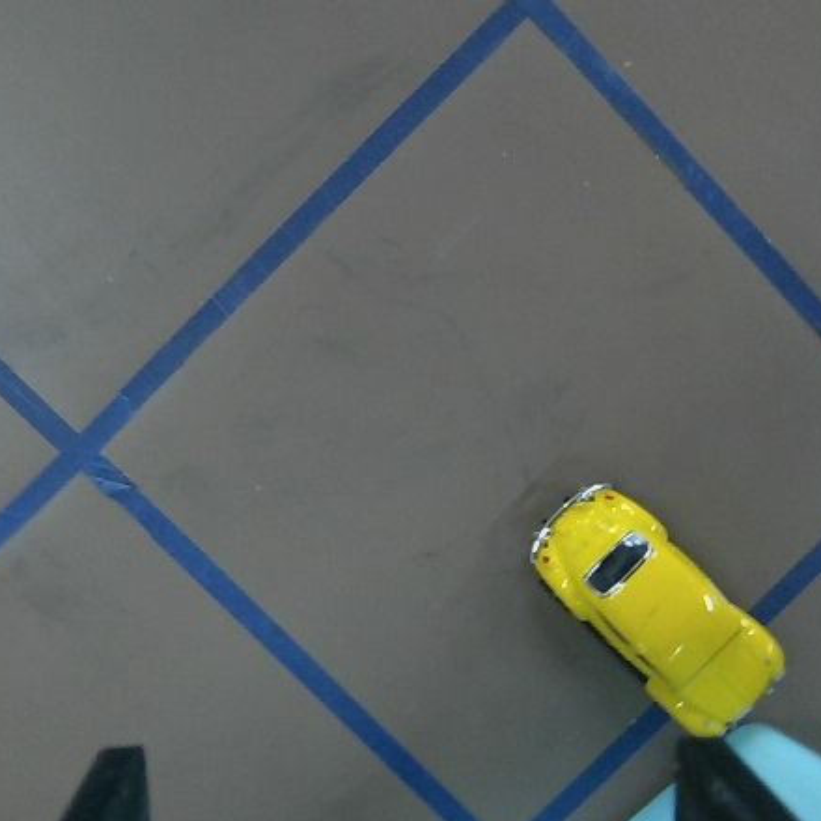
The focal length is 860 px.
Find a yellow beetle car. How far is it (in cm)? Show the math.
Location: (708, 661)
Edges: (557, 511), (751, 705)
Apparent span = √((751 - 557)² + (705 - 511)²) = 274 px
Physical span ≈ 10.3 cm
Depth = focal length · physical span / apparent span = 860 · 10.3 / 274 = 32.3 cm
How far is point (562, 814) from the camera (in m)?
0.352
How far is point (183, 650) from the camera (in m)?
0.339
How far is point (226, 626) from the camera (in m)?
0.338
